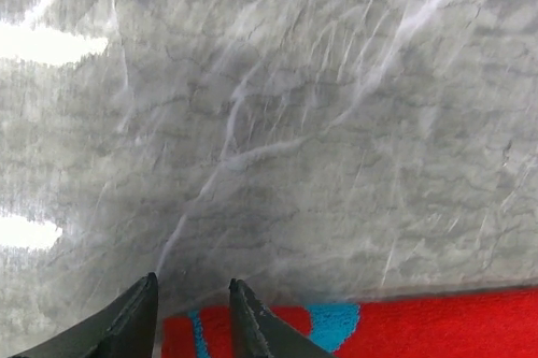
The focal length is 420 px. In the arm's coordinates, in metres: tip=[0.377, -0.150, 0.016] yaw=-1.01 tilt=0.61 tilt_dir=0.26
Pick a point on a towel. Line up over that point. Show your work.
Towel: at (503, 330)
Spot straight below the gripper: (189, 280)
Error right in the picture ≈ 0.136 m
Error up in the picture ≈ -0.028 m
Picture right, in the arm's axes = (cos(yaw), sin(yaw)) = (cos(-1.01), sin(-1.01)) = (0.532, -0.847)
Picture up, in the arm's axes = (-sin(yaw), cos(yaw)) = (0.847, 0.532)
Move = error right · picture right + error up · picture up = 0.136 · (0.532, -0.847) + (-0.028) · (0.847, 0.532) = (0.049, -0.130) m
New position = tip + move = (0.377, -0.150) + (0.049, -0.130) = (0.426, -0.280) m
Length of the move = √(0.049² + (-0.130)²) = 0.139 m
Lined up to begin with (within 0.02 m)? 0.139 ≥ 0.02, so no
